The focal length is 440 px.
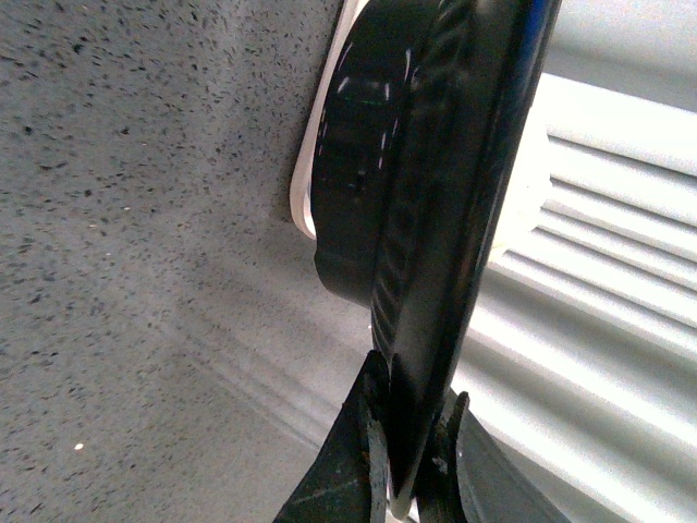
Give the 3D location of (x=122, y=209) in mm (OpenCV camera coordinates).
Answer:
(-84, -21, 159)

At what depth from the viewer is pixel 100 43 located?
0.13 metres

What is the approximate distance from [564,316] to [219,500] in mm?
382

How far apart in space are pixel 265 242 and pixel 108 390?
0.348 feet

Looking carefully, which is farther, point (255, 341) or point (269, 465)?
point (269, 465)

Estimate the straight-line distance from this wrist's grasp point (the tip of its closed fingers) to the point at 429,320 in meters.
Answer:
0.04

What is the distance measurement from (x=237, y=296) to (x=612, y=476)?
0.45 metres

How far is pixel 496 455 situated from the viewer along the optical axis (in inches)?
2.69

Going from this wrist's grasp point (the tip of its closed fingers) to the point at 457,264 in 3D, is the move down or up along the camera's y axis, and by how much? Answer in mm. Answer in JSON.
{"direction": "up", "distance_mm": 23}

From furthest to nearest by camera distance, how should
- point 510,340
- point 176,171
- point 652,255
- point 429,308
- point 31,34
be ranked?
point 510,340 → point 652,255 → point 176,171 → point 31,34 → point 429,308

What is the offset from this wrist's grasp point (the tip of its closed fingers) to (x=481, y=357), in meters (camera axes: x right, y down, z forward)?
(0.153, 0.088, 0.424)

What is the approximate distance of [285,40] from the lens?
0.630ft

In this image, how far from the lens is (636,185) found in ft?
1.30

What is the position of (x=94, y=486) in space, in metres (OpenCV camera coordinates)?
(-0.125, 0.107, 0.210)

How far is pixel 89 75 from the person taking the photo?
0.426 ft

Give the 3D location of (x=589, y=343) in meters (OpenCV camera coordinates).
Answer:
(0.255, 0.081, 0.456)

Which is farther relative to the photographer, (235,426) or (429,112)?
(235,426)

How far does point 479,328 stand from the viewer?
1.619 ft

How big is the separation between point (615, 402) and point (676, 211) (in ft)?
0.63

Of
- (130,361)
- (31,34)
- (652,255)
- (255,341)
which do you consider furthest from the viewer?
(652,255)

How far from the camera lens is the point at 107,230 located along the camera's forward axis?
0.16 meters

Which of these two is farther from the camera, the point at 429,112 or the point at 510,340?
the point at 510,340

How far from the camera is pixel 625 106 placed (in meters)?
0.40

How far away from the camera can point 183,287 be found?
204 mm

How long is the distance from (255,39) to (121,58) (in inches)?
2.36

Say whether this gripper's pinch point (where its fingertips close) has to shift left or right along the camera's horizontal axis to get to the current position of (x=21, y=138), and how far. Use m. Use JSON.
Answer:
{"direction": "left", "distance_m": 0.101}

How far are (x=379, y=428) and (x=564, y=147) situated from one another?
43.5 centimetres
